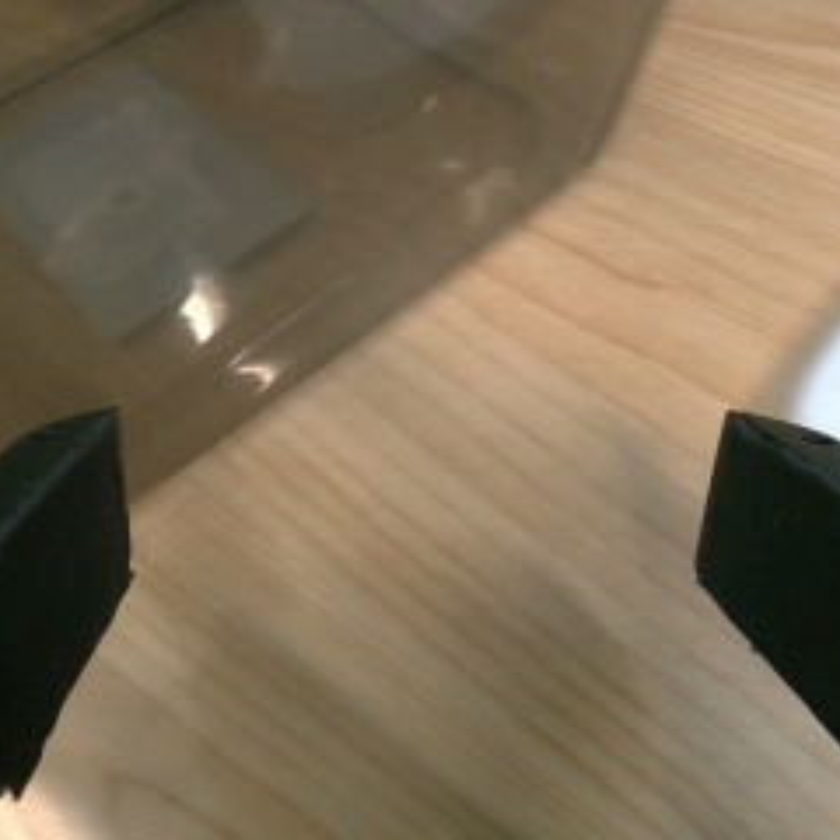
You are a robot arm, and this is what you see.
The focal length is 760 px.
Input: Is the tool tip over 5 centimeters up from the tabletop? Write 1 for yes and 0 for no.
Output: 0.
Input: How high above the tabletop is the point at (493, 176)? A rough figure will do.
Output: It's 0 centimeters up.
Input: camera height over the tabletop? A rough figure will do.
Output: It's 12 centimeters up.
